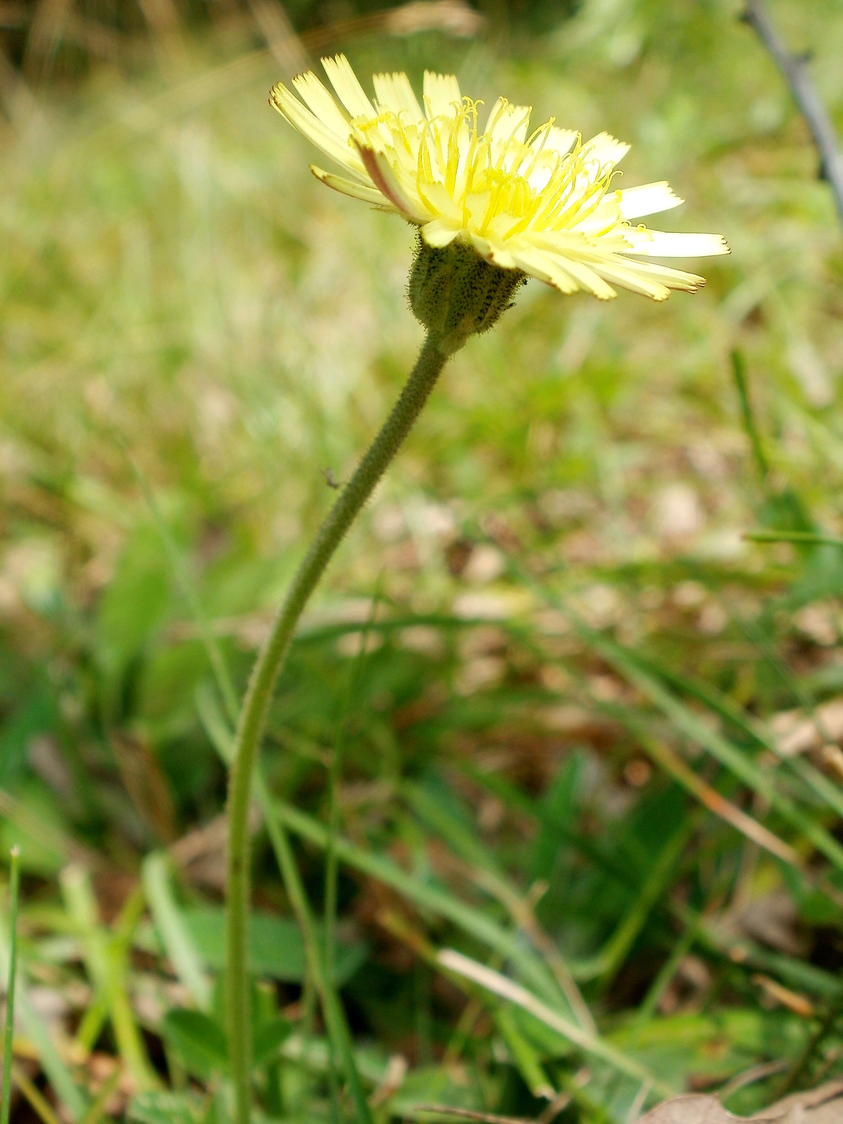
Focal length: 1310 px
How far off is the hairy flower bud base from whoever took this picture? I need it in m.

Estimated at 0.071 m.

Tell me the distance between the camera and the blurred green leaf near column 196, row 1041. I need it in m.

0.091 m, roughly.

